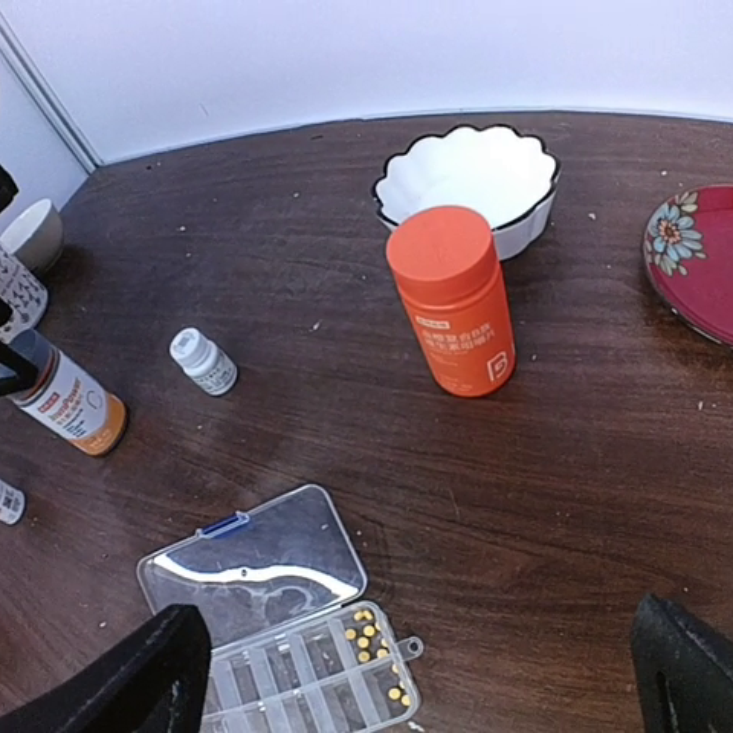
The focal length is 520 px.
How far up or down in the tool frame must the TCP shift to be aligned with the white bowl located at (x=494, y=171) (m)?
Up by 0.069 metres

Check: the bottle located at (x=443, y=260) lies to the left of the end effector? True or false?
False

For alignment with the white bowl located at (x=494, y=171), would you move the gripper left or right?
Right

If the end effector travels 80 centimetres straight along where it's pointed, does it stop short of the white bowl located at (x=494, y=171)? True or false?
False

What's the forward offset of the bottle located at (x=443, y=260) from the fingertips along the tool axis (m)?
0.167 metres

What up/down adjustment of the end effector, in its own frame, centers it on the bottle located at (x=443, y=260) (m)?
Up by 0.037 metres

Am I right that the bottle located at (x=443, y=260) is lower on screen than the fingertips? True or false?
False

